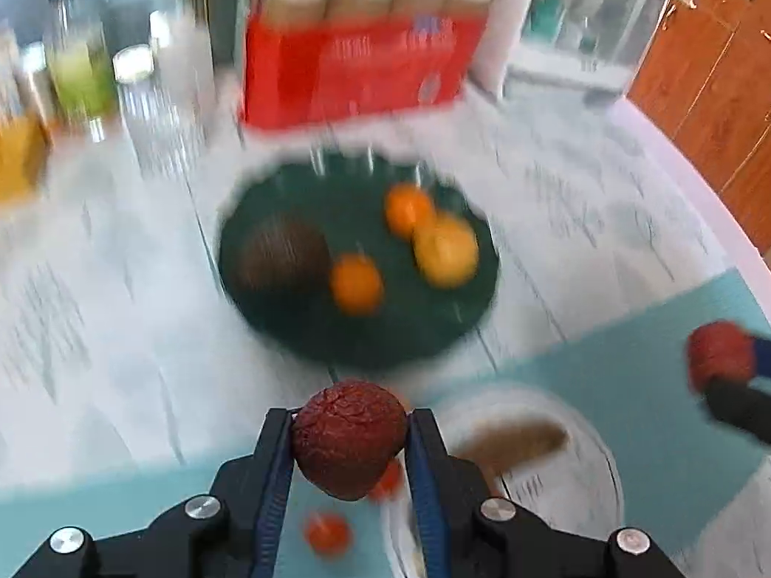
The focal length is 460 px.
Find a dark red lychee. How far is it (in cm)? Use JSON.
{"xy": [350, 438], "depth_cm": 10.9}
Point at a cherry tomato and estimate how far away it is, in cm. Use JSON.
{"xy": [328, 534], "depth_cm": 25.9}
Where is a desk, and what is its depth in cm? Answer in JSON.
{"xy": [63, 282], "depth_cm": 35.7}
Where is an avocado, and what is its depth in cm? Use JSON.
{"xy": [283, 256], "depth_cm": 33.0}
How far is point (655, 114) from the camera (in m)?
1.63
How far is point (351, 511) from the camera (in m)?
0.29
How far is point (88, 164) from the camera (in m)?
0.44
